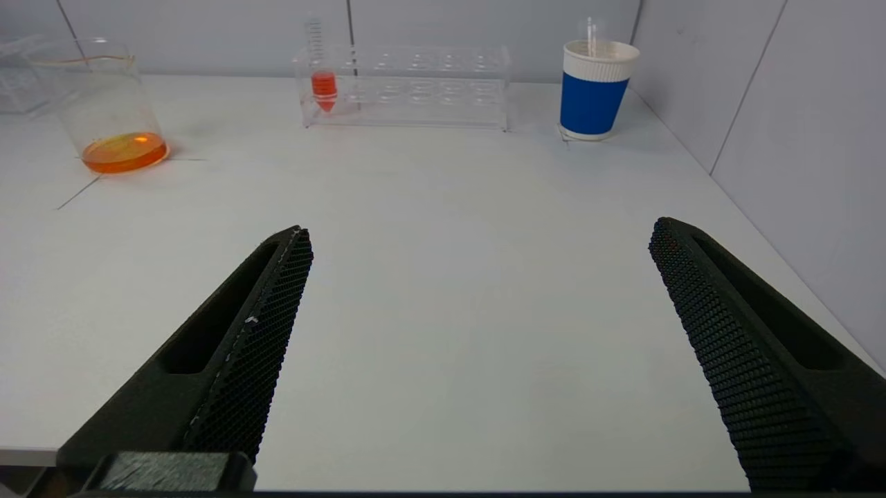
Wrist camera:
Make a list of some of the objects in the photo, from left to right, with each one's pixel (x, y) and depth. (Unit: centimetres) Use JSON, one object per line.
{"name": "clear plastic beaker", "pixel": [96, 91], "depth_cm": 38.6}
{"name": "clear plastic tube", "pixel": [324, 92], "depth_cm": 50.8}
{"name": "clear test tube rack", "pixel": [395, 86], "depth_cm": 59.7}
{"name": "blue paper cup", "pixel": [593, 89], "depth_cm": 45.5}

